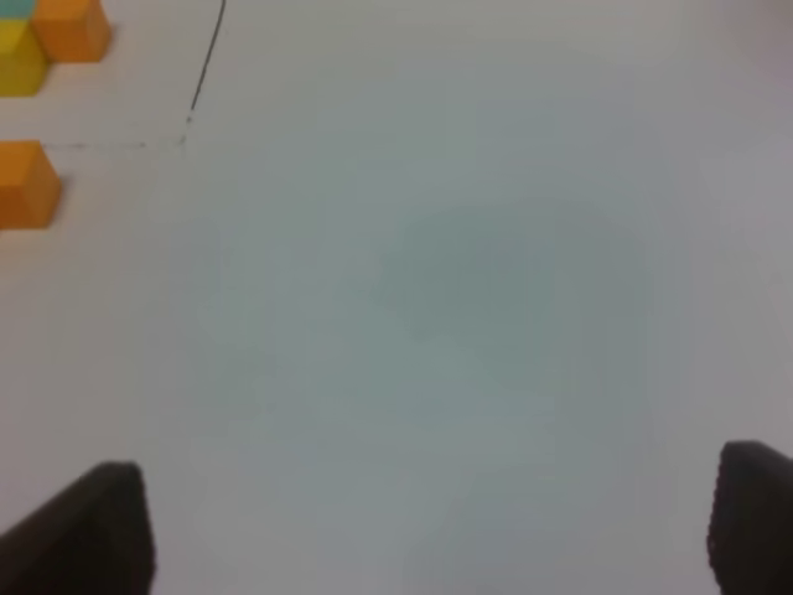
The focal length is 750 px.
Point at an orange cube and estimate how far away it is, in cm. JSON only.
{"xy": [25, 185], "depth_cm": 38.1}
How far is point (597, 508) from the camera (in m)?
0.306
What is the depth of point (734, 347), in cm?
35.4
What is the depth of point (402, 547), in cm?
29.7
